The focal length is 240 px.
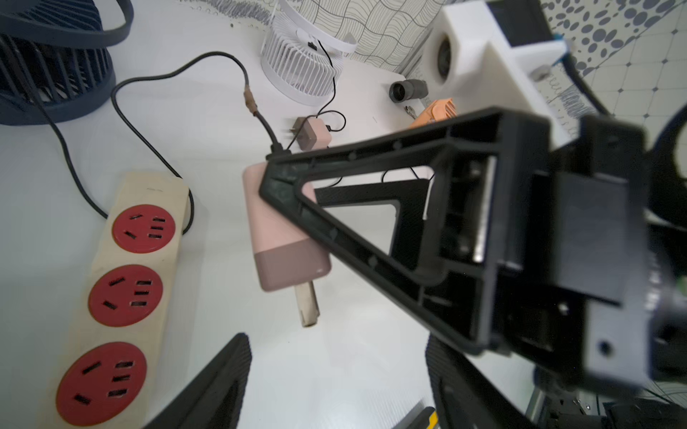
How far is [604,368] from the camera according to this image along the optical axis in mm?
59

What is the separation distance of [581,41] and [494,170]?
2.050ft

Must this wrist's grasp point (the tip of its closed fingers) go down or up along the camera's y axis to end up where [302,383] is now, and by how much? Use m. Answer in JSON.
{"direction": "down", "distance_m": 0.090}

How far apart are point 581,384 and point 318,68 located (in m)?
0.393

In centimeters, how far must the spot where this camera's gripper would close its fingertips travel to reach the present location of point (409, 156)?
7.3

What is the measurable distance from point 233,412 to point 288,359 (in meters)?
0.140

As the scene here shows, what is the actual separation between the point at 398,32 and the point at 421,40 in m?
0.090

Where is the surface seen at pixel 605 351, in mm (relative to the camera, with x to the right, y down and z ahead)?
(68, 34, 61)

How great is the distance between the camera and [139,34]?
0.968 feet

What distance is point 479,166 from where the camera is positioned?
79mm

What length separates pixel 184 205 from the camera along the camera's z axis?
19.7cm

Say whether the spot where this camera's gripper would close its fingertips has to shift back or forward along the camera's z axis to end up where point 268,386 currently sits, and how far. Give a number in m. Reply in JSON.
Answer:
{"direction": "forward", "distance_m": 0.098}

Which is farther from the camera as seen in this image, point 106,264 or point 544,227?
point 106,264

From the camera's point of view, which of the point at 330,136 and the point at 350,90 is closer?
the point at 330,136

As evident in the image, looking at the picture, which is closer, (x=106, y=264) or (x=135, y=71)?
(x=106, y=264)

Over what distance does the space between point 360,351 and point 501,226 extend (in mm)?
219

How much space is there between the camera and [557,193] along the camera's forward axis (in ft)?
0.230

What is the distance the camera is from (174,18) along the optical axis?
1.117 feet

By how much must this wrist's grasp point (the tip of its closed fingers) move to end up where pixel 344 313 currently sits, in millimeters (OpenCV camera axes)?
(5, 54, 161)

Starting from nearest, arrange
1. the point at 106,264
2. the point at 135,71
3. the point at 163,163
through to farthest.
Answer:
the point at 106,264
the point at 163,163
the point at 135,71

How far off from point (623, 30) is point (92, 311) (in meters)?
0.772

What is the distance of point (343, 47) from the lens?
34.4 centimetres

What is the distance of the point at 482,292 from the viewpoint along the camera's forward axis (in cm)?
6.9

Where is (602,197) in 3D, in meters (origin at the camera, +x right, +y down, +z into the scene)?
(0.075, -0.003, 0.068)

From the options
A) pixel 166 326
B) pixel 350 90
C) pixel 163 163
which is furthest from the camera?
pixel 350 90

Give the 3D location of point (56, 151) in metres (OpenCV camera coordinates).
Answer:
(-0.231, -0.044, 0.196)

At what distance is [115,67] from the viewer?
0.843ft
